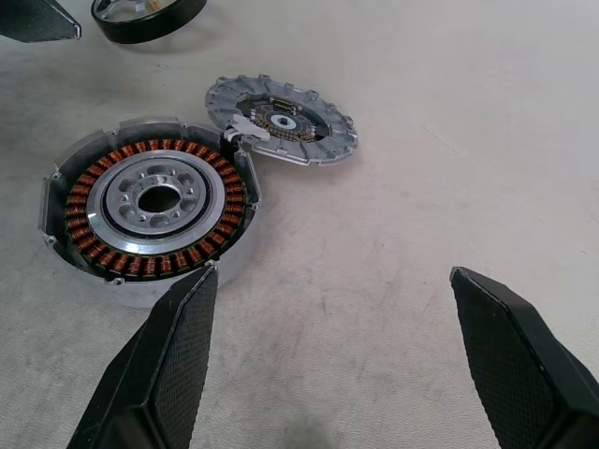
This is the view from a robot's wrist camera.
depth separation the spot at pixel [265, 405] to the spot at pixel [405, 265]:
43 millimetres
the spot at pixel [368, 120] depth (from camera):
242 millimetres
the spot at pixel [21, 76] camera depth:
223 millimetres
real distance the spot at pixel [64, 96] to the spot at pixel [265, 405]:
208 millimetres
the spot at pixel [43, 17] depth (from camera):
169 millimetres
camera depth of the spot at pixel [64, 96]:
217 millimetres
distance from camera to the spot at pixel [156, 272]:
140 millimetres
